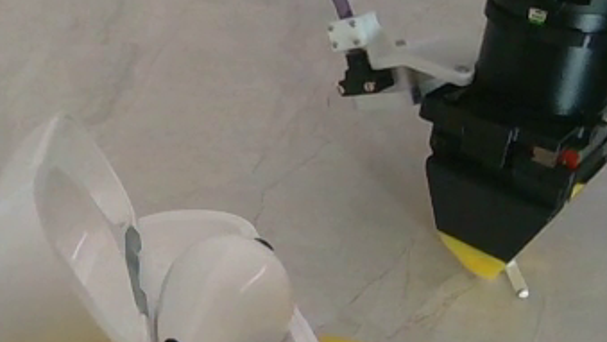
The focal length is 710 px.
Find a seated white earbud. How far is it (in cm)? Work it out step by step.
Location: (226, 292)
Endpoints: (156, 314), (292, 314)
Apparent size = 292 - 156 = 136 px
Physical size ≈ 1.4 cm
Distance from the camera = focal length × physical size / apparent size = 710 × 1.4 / 136 = 7.3 cm
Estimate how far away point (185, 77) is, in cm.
48.7
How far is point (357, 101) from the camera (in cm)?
37.2
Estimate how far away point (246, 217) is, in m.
0.389
